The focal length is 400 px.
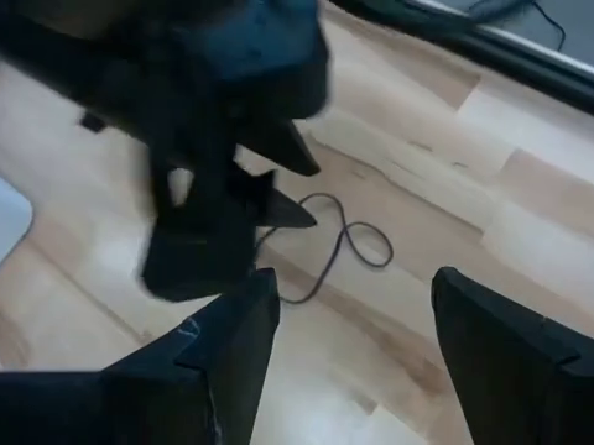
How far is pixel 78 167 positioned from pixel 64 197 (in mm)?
30

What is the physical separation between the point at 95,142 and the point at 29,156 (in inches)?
2.82

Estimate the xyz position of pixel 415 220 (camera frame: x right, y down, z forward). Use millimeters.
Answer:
(91, -1, 304)

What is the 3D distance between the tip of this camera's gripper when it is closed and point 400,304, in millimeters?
193

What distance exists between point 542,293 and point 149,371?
28.7 centimetres

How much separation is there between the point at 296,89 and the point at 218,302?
13.2cm

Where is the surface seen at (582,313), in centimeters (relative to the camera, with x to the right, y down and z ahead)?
(19.4, 6.2, 26.0)

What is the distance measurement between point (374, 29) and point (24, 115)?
0.360m

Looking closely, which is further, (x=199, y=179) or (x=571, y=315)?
(x=571, y=315)

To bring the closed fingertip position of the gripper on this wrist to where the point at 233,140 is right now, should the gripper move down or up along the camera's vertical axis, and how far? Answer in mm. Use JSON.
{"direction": "up", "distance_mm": 60}

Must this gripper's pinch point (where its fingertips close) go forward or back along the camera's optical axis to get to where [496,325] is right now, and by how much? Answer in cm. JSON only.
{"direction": "back", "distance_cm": 3.6}

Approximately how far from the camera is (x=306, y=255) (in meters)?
0.315

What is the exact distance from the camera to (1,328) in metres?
0.353

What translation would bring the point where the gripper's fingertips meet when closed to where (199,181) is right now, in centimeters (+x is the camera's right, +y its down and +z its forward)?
(-6.4, -3.8, 8.9)

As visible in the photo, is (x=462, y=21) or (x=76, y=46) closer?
(x=76, y=46)

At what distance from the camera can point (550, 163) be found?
0.966 ft

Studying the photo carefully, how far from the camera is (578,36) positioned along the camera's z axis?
1.199 m

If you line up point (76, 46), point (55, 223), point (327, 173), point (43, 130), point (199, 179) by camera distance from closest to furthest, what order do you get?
point (76, 46)
point (199, 179)
point (327, 173)
point (55, 223)
point (43, 130)

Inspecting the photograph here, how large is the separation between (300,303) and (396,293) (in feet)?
0.236

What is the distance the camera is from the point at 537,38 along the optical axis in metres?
1.232

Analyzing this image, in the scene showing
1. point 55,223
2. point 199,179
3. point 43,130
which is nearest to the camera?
point 199,179

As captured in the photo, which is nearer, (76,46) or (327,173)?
(76,46)

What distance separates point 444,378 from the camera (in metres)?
0.267

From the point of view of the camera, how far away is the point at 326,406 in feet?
0.915

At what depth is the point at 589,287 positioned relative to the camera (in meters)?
0.264

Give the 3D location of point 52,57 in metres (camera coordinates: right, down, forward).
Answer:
(-0.095, -0.065, 0.163)

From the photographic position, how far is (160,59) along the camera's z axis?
17.3cm
